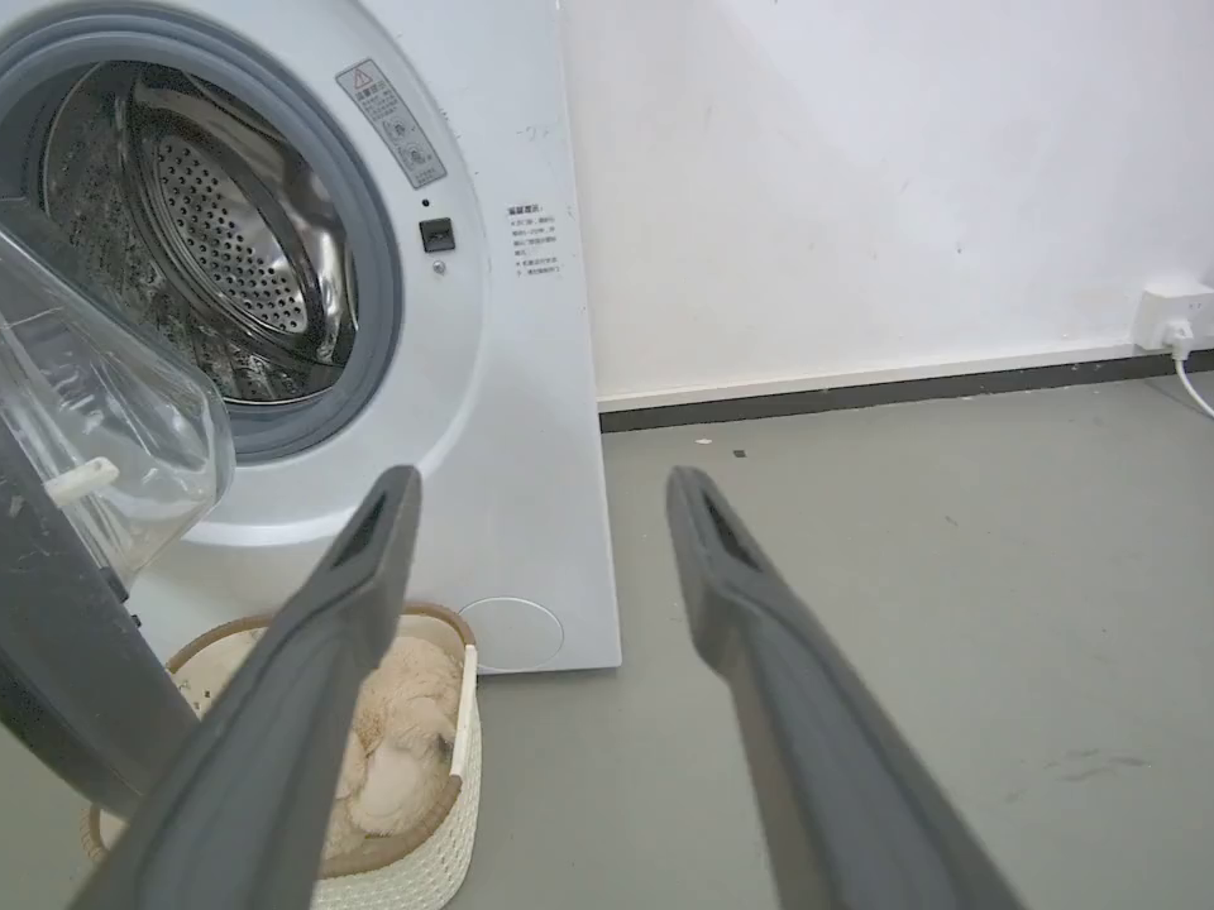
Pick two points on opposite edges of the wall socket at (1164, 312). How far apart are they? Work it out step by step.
Real size ~ 9.8 cm
Endpoints: (1140, 303), (1200, 327)
Size in the image = sqrt((1200 - 1140)**2 + (327 - 303)**2) = 65 px
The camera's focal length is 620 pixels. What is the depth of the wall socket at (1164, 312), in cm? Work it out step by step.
Distance = focal length * real size / size in the image = 620 * 9.8 / 65 = 93.5 cm
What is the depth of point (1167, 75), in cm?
75.5
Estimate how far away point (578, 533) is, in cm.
55.2
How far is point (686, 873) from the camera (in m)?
0.503
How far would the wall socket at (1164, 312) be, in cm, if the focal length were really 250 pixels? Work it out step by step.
Distance = focal length * real size / size in the image = 250 * 9.8 / 65 = 37.7 cm
